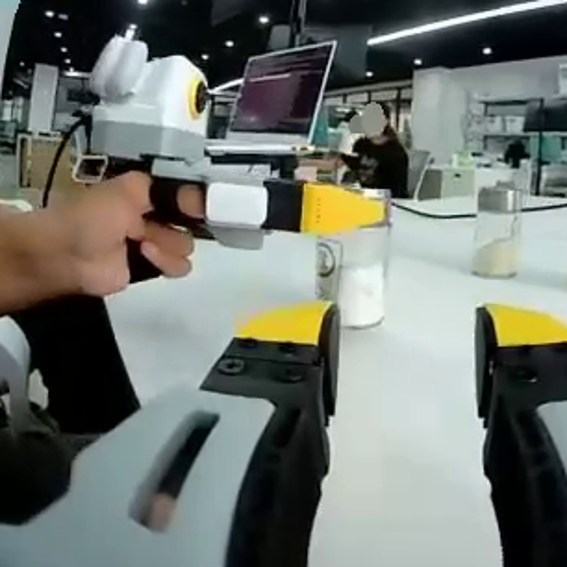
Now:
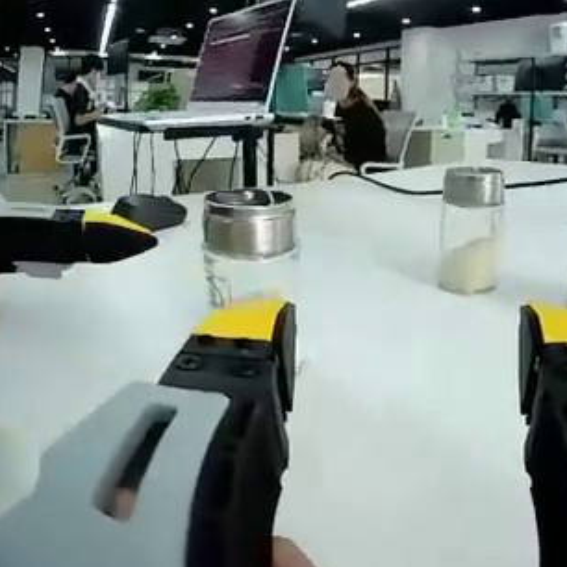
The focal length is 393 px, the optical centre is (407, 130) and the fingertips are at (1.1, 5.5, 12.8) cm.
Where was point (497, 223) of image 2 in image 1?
[516, 228]
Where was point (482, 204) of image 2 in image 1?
[506, 212]
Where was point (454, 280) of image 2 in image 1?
[483, 268]
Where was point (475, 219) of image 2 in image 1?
[500, 223]
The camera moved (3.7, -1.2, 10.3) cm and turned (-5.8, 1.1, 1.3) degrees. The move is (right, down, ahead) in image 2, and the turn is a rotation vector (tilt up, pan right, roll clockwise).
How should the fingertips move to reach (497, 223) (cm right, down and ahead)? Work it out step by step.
Same point in image 1: (516, 228)
Lens distortion: too large to triangulate
Estimated depth ≈ 27.0 cm
Right of the camera ≈ 6.4 cm
Down from the camera ≈ 6.6 cm
From the fingertips = (right, down, depth) - fingertips = (6.4, 6.6, 27.0) - (1.1, 5.5, 12.8) = (5.3, 1.1, 14.2) cm
Between the fingers? no
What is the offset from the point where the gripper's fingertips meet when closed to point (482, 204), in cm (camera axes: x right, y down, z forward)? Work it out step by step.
Same point in image 1: (506, 212)
Lens distortion: too large to triangulate
Estimated depth ≈ 26.2 cm
Right of the camera ≈ 5.2 cm
Down from the camera ≈ 5.1 cm
From the fingertips = (right, down, depth) - fingertips = (5.2, 5.1, 26.2) - (1.1, 5.5, 12.8) = (4.1, -0.4, 13.4) cm
Between the fingers? no
